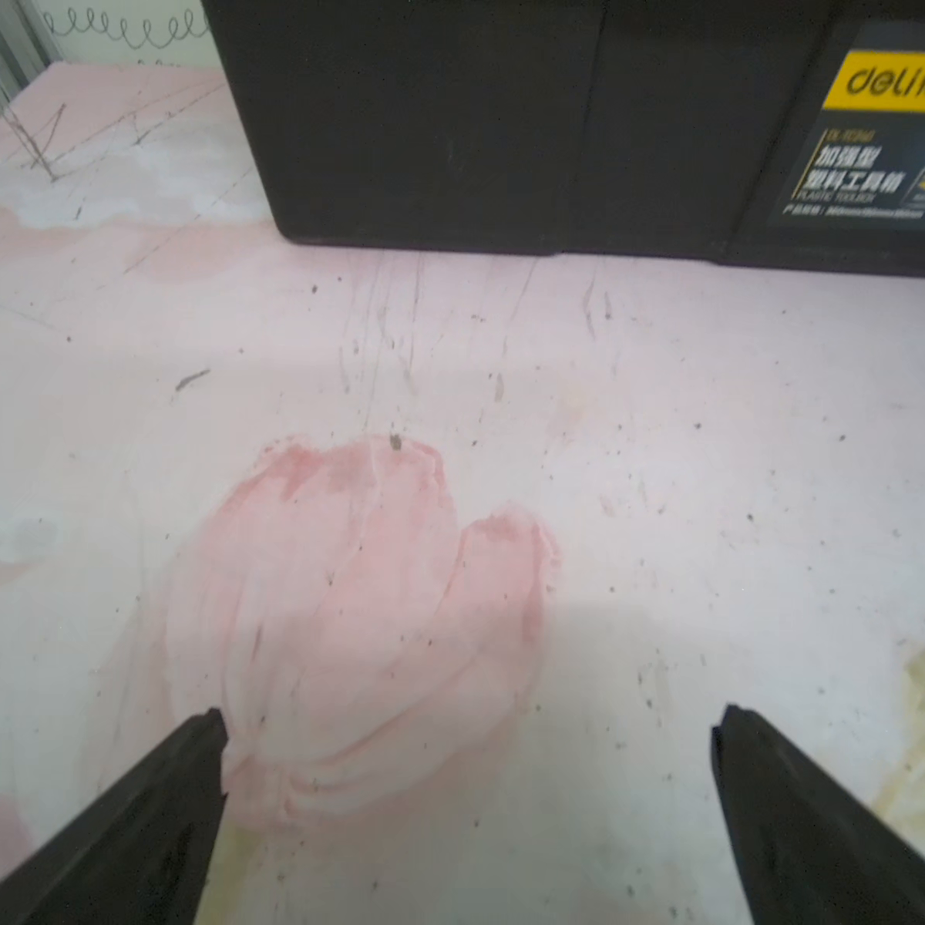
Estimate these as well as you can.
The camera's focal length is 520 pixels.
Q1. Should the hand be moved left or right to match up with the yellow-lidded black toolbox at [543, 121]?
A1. right

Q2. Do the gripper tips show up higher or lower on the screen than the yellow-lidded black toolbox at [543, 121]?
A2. lower

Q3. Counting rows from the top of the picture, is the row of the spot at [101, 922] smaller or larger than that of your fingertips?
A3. larger

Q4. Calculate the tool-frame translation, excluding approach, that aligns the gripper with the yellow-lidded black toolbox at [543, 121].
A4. right 2.5 centimetres; up 10.2 centimetres

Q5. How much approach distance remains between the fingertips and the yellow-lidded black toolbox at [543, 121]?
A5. roughly 15.4 centimetres

